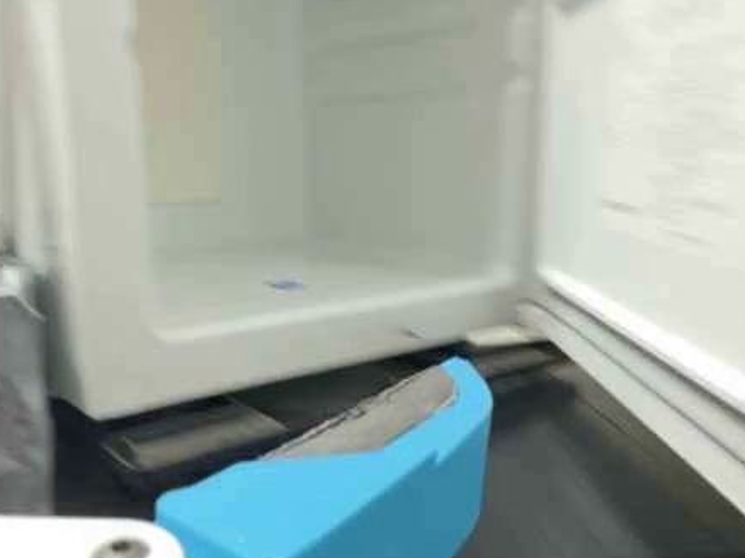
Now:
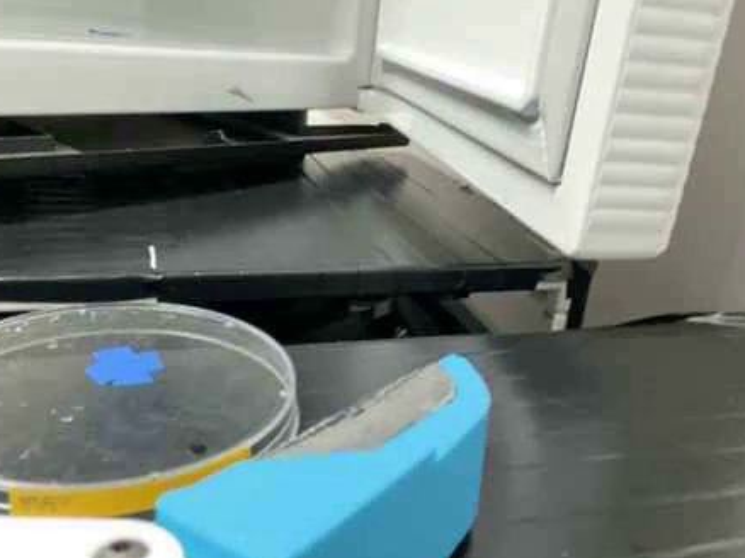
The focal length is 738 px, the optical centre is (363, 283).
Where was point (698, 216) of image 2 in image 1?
out of view
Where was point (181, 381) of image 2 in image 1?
out of view
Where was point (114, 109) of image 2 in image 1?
[295, 370]
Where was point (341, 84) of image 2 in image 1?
[502, 305]
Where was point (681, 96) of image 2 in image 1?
out of view
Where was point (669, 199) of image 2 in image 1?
out of view
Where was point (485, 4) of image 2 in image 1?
[675, 272]
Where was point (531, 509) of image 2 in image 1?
out of view
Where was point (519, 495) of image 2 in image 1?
out of view
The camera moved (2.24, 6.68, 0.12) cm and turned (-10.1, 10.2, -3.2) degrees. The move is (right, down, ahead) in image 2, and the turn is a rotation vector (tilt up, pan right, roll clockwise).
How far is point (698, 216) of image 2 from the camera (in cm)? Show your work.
In image 1: out of view, so can't triangulate
Depth ~ 37.6 cm
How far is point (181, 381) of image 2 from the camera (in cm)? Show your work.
In image 1: out of view, so can't triangulate
Depth ~ 19.6 cm
